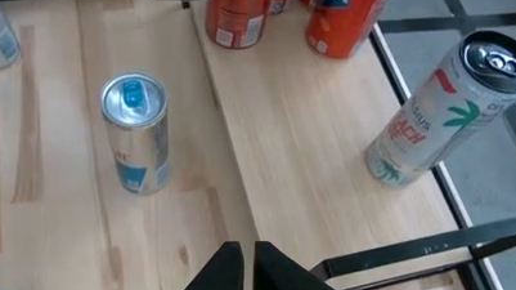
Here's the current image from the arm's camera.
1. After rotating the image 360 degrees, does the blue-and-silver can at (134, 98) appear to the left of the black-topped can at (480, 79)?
yes
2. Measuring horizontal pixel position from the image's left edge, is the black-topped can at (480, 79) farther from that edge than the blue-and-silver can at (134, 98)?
yes
